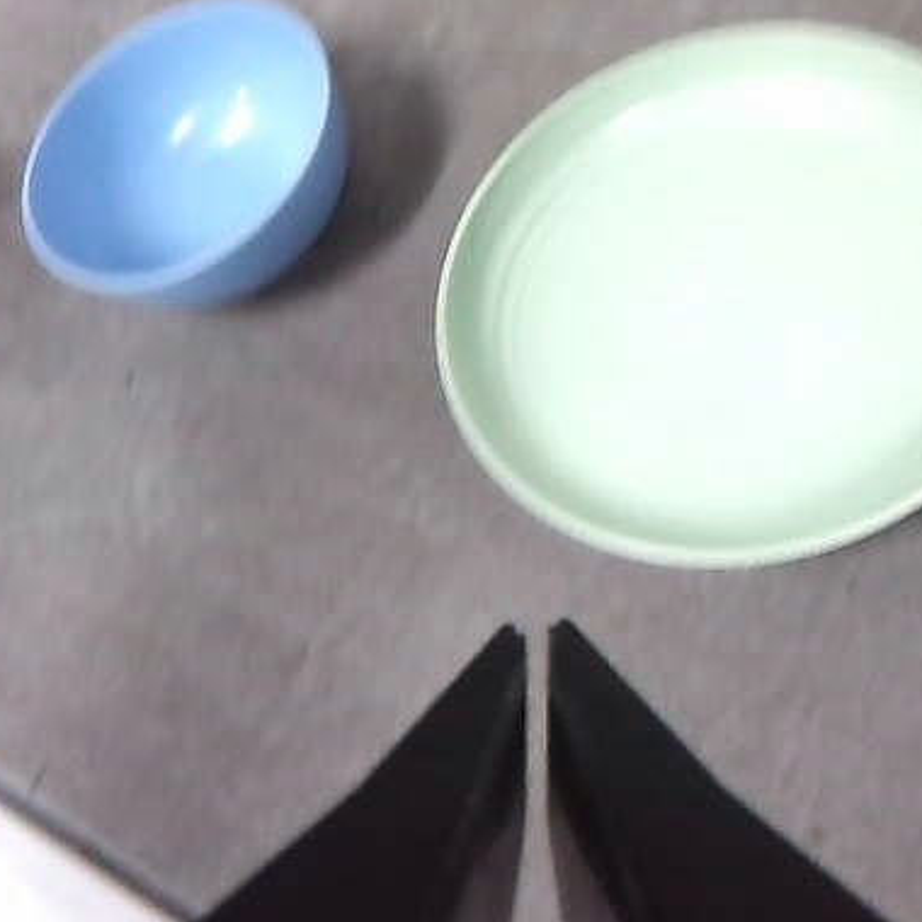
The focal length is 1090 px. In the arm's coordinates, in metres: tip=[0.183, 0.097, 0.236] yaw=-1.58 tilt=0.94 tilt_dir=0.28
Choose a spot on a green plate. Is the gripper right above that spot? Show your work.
Green plate: pixel (750, 285)
Spot straight below the gripper: (811, 871)
Gap right in the picture: about 0.003 m
Gap up in the picture: about 0.184 m
Picture right, in the arm's axes = (cos(yaw), sin(yaw)) = (cos(-1.58), sin(-1.58)) = (-0.009, -1.000)
Picture up, in the arm's axes = (-sin(yaw), cos(yaw)) = (1.000, -0.009)
Move = gap right * picture right + gap up * picture up = 0.003 * (-0.009, -1.000) + 0.184 * (1.000, -0.009) = (0.184, -0.005) m
Target = tip + move = (0.183, 0.097) + (0.184, -0.005) = (0.367, 0.092) m
Length of the move = sqrt(0.184^2 + (-0.005)^2) = 0.184 m
Lined up (within 0.02 m)? 0.184 >= 0.02, so no
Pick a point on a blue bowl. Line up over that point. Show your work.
Blue bowl: pixel (185, 168)
Spot straight below the gripper: (811, 871)
Gap right in the picture: about -0.231 m
Gap up in the picture: about 0.285 m
Picture right, in the arm's axes = (cos(yaw), sin(yaw)) = (cos(-1.58), sin(-1.58)) = (-0.009, -1.000)
Picture up, in the arm's axes = (-sin(yaw), cos(yaw)) = (1.000, -0.009)
Move = gap right * picture right + gap up * picture up = -0.231 * (-0.009, -1.000) + 0.285 * (1.000, -0.009) = (0.287, 0.228) m
Target = tip + move = (0.183, 0.097) + (0.287, 0.228) = (0.470, 0.325) m
Length of the move = sqrt(0.287^2 + 0.228^2) = 0.367 m
Lined up to begin with (within 0.02 m)? 0.367 >= 0.02, so no
